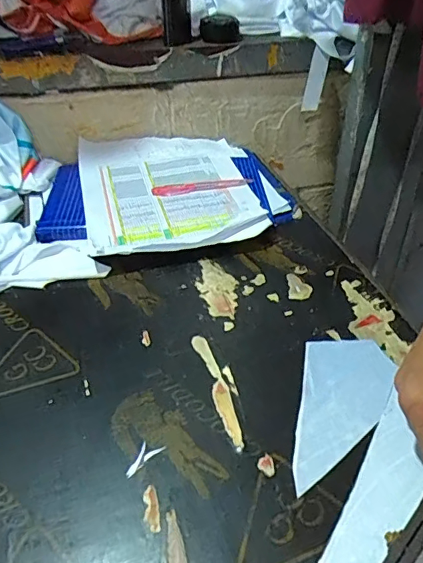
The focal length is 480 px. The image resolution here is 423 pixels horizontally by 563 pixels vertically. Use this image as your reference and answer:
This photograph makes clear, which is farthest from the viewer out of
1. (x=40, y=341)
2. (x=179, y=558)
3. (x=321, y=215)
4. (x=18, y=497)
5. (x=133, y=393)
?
(x=321, y=215)

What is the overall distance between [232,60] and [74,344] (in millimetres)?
490

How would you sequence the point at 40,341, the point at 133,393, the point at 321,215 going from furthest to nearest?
the point at 321,215 > the point at 40,341 > the point at 133,393

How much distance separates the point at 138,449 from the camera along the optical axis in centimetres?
37.3

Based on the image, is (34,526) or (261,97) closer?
(34,526)

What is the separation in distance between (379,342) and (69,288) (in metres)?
0.328

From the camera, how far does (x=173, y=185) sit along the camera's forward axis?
0.647 metres

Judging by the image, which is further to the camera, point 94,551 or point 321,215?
point 321,215

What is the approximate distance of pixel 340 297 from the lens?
20.07 inches

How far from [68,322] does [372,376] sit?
0.962 ft

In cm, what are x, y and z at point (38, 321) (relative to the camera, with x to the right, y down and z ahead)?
(-17.3, 3.9, 48.8)

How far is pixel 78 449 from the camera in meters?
0.375

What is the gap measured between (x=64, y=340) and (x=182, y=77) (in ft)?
1.442

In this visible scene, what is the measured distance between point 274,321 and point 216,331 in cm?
6.0

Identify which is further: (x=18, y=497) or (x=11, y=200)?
(x=11, y=200)

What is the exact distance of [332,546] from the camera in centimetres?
31.4

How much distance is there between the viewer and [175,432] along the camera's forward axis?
0.384m

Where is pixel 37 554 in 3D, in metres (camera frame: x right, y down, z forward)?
(-0.110, 0.173, 0.314)

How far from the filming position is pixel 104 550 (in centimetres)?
31.5

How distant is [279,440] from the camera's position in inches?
14.76

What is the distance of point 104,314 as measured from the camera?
497 millimetres

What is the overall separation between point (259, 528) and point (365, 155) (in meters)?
0.613

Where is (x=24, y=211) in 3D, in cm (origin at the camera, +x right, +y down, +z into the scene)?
(-25.0, -9.4, 65.3)
